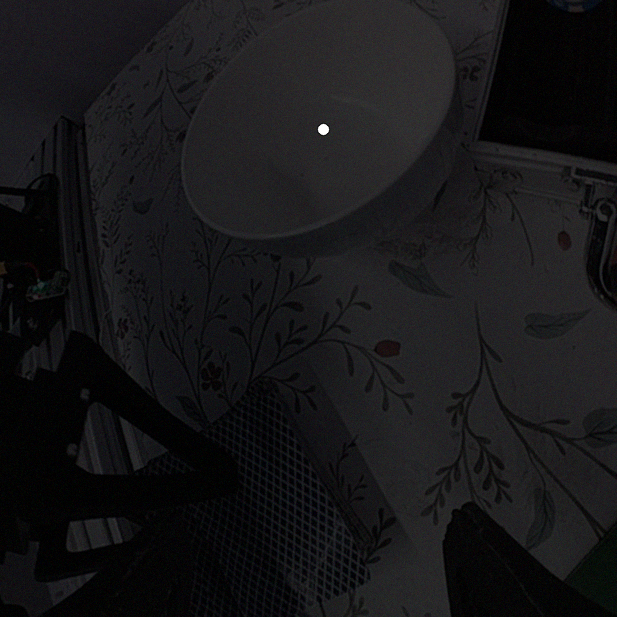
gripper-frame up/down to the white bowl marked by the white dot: 7.9 cm up
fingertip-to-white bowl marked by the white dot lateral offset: 0.5 cm right
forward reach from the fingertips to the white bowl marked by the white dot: 16.1 cm
